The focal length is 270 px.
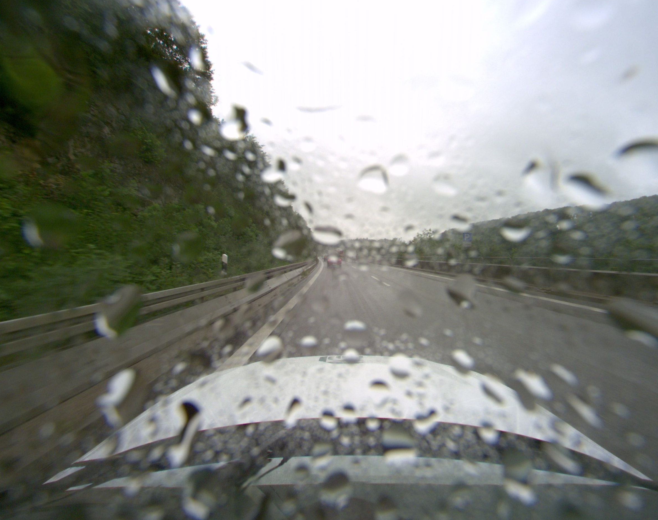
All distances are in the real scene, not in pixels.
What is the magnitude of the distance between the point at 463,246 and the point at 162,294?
17.1 m

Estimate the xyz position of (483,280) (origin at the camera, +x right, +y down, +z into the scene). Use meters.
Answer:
(7.99, 1.03, 13.67)

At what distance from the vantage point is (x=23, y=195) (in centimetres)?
658

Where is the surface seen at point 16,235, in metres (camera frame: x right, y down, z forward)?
(-5.53, -0.43, 4.97)

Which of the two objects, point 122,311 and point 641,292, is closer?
point 122,311

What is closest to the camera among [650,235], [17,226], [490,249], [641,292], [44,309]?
[44,309]

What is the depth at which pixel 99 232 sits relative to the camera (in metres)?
7.02

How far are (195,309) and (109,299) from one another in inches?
73.3

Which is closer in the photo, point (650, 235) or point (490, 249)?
point (650, 235)

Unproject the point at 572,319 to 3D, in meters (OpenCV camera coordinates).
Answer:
(5.39, 1.28, 5.82)

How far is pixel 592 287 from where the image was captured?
8396 mm

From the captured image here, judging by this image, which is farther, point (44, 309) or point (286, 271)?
point (286, 271)

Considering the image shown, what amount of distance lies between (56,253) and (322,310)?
5662 millimetres

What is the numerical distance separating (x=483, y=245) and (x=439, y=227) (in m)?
11.1

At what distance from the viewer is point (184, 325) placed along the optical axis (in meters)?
5.04

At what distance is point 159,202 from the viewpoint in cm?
1389

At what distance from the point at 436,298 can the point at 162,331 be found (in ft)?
25.4

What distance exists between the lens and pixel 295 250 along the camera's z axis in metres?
42.2

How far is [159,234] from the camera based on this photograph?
9.15 metres

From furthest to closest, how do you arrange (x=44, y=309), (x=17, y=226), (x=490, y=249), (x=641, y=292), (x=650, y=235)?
(x=490, y=249), (x=650, y=235), (x=641, y=292), (x=17, y=226), (x=44, y=309)

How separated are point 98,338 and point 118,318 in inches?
13.6

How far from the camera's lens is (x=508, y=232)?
53.8 ft

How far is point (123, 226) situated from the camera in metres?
8.24
